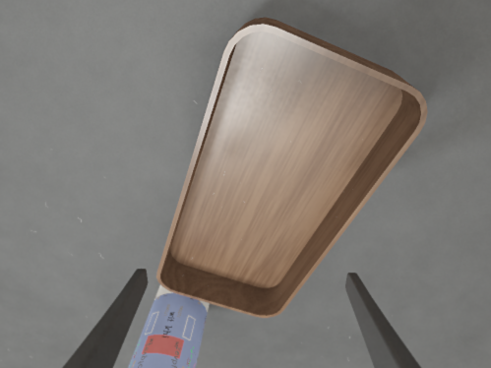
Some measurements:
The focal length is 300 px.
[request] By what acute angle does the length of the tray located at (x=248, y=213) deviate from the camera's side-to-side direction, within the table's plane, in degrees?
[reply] 70°
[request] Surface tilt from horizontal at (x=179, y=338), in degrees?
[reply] 90°
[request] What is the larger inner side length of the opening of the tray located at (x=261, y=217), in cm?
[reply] 17.8 centimetres
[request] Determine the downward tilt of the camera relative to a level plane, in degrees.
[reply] 55°
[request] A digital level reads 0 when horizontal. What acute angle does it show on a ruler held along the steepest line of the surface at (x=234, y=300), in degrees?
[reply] 90°
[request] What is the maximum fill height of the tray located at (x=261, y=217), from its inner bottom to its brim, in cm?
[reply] 2.4 centimetres
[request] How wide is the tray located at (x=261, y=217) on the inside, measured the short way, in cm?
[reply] 8.9 centimetres
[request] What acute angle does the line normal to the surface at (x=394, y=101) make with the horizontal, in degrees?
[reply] 90°
